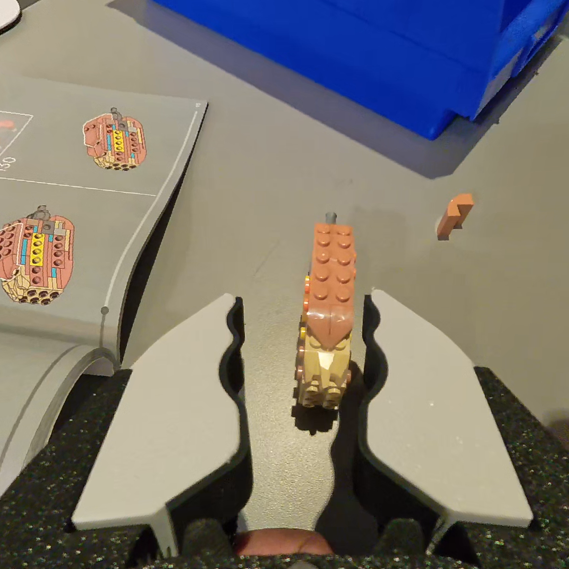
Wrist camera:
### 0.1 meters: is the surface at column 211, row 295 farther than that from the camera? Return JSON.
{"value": true}

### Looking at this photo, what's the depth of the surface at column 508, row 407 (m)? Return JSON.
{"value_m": 0.077}

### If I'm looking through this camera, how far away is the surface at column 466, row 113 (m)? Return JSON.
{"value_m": 0.225}

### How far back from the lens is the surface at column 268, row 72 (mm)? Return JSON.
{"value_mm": 293}

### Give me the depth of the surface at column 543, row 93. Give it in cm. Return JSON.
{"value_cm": 29.0}

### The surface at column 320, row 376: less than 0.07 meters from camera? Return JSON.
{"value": false}

